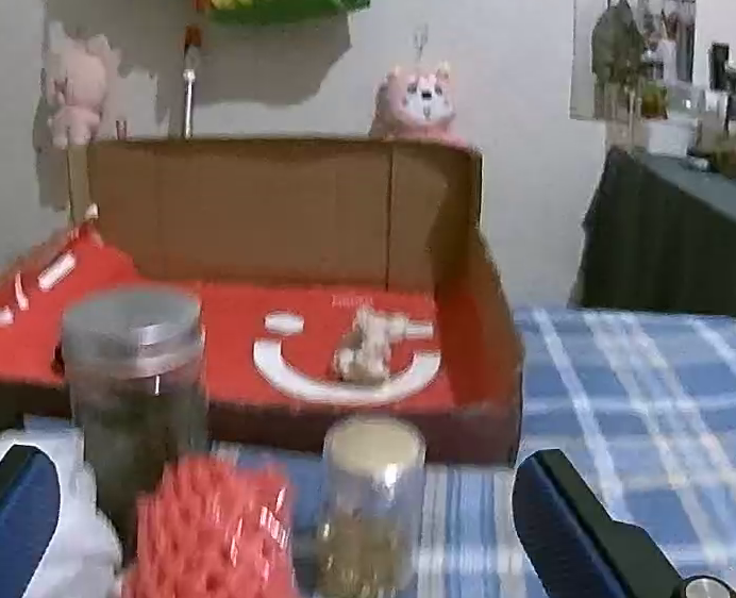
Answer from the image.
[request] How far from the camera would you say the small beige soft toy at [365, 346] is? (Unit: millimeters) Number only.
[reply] 433
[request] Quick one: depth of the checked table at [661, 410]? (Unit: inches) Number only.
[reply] 16.7
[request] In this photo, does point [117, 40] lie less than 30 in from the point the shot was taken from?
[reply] No.
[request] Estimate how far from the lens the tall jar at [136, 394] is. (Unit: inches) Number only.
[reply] 9.1
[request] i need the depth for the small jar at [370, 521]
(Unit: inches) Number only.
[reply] 9.8
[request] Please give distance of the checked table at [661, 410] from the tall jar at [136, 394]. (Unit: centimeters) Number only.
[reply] 35.2
